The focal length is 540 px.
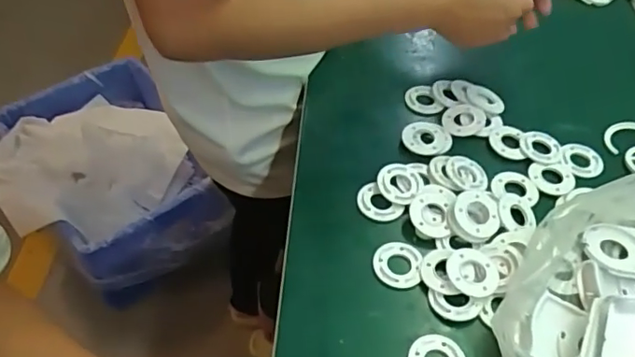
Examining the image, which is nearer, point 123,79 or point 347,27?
point 347,27

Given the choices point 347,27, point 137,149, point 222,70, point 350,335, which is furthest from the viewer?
point 137,149

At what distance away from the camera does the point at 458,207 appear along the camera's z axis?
48.2cm

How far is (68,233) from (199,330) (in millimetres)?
422

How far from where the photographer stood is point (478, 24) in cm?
52.1

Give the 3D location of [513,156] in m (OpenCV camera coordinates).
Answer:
(0.204, -0.023, 0.561)

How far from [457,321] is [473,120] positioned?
234 mm

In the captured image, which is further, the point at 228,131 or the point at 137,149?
the point at 137,149

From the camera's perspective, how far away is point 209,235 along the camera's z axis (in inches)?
51.45

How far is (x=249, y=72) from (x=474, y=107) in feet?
0.822

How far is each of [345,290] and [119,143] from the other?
3.200 ft

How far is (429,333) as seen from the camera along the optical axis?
1.426ft

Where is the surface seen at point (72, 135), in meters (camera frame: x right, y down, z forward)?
(-0.576, -0.100, 1.265)

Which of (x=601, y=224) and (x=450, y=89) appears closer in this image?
(x=601, y=224)

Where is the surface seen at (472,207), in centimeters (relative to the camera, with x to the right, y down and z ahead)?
(14.1, 2.7, 48.9)

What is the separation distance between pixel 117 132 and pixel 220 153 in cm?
72.2

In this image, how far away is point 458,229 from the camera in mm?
485

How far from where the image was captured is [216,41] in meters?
0.455

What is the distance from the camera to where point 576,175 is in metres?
0.550

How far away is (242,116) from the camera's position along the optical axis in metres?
0.622

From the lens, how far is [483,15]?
51.3 cm

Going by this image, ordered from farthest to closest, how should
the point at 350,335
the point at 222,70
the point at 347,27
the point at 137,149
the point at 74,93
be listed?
the point at 74,93 > the point at 137,149 > the point at 222,70 > the point at 347,27 > the point at 350,335

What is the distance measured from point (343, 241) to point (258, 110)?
0.217m
